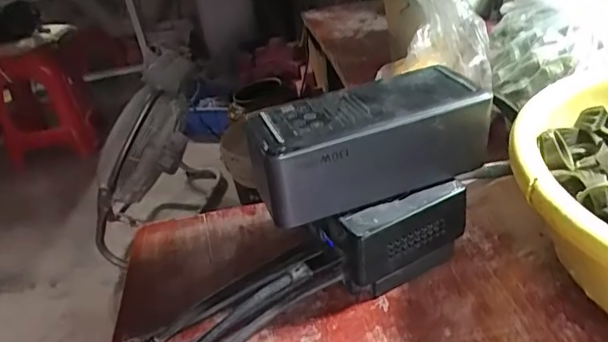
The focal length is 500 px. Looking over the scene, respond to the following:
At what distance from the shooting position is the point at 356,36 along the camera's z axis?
78.8cm

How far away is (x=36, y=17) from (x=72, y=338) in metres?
1.37

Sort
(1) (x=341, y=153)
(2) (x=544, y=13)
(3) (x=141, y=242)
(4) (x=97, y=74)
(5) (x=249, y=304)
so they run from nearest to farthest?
(1) (x=341, y=153) < (5) (x=249, y=304) < (3) (x=141, y=242) < (2) (x=544, y=13) < (4) (x=97, y=74)

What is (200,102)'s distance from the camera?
2174mm

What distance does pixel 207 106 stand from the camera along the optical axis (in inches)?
89.86

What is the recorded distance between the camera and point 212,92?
2230 millimetres

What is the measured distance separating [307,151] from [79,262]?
4.649ft

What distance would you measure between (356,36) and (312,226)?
55.0 cm

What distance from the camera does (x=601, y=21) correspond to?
36.2cm

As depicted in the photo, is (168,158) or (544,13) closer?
(544,13)

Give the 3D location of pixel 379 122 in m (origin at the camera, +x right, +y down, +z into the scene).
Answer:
(0.038, -0.024, 0.254)

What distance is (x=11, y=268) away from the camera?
157.6 centimetres

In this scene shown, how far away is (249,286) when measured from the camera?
0.959 feet

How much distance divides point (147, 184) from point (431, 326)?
1.50 metres

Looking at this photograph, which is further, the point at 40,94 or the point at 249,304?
the point at 40,94

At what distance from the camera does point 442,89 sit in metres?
0.28

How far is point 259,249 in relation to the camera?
12.91 inches

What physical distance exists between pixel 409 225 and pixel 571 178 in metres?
0.08

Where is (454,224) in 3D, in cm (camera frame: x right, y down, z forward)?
(8.8, 3.1, 29.1)

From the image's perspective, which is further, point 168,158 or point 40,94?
point 40,94

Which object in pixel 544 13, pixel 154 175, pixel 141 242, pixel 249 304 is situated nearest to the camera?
pixel 249 304

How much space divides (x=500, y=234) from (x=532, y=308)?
6.0 cm

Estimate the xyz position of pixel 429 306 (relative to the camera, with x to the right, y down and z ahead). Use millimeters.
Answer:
(70, 75, 277)
